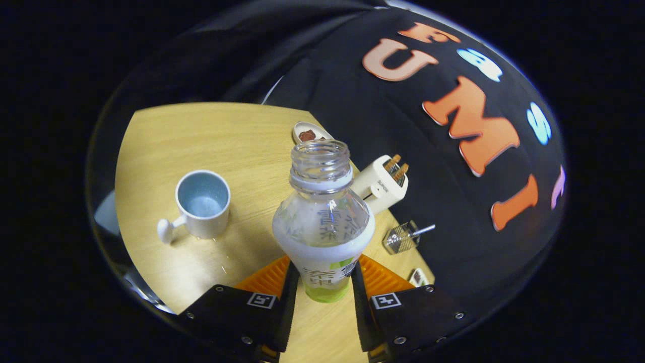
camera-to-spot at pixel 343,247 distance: 8 centimetres
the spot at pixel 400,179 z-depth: 42 centimetres
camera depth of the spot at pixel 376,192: 36 centimetres
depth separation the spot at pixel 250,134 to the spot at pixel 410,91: 7 centimetres
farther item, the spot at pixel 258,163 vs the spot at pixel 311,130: the spot at pixel 311,130
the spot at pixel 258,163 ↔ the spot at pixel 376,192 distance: 28 centimetres
